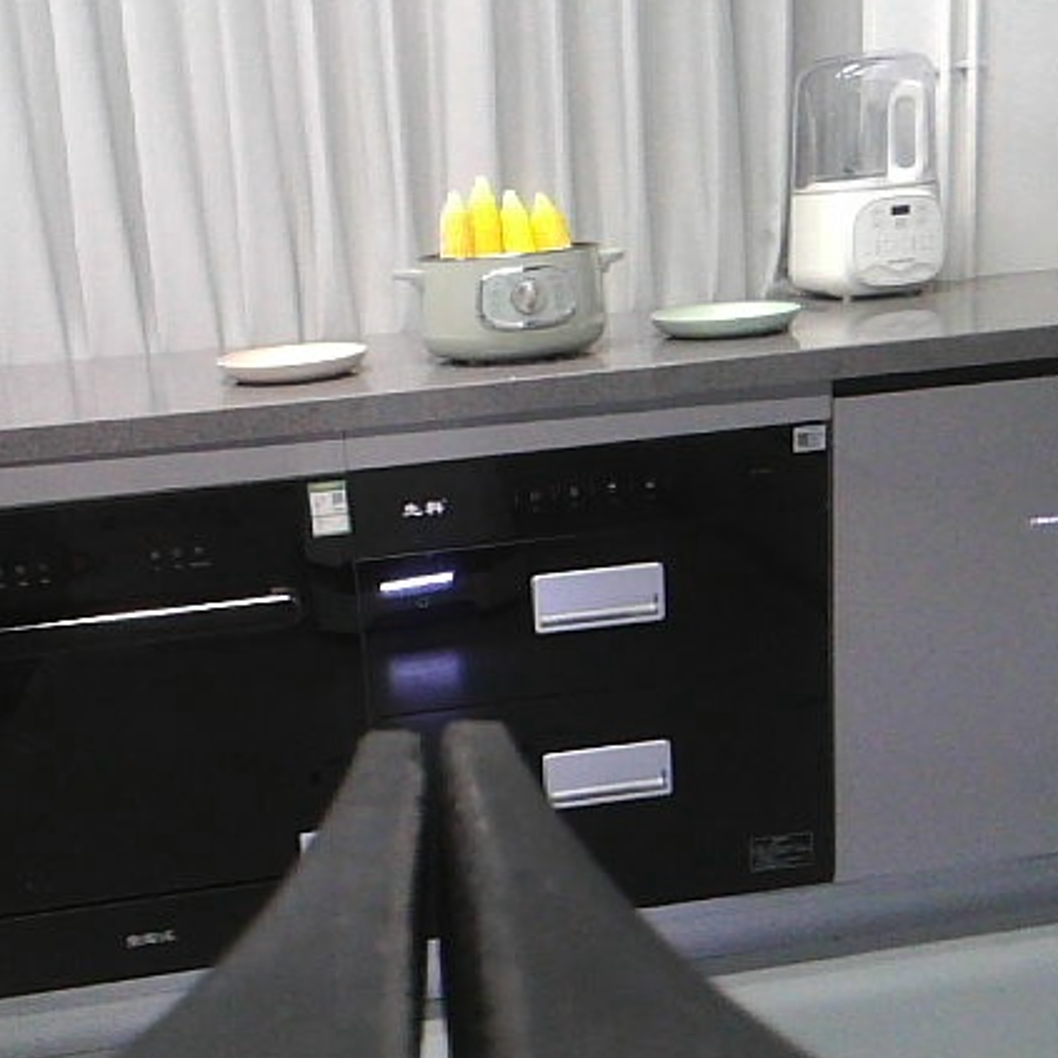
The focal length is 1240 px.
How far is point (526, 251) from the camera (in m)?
1.642
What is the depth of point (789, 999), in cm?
156.1
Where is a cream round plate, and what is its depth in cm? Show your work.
Pixel: (281, 363)
Endpoints: (218, 362), (358, 362)
Size in the image = 358 − 218 = 140 px
Physical size ≈ 18.6 cm
Distance from the camera = focal length × physical size ÷ size in the image = 1240 × 18.6 ÷ 140 = 164.7 cm
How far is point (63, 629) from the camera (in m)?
1.420
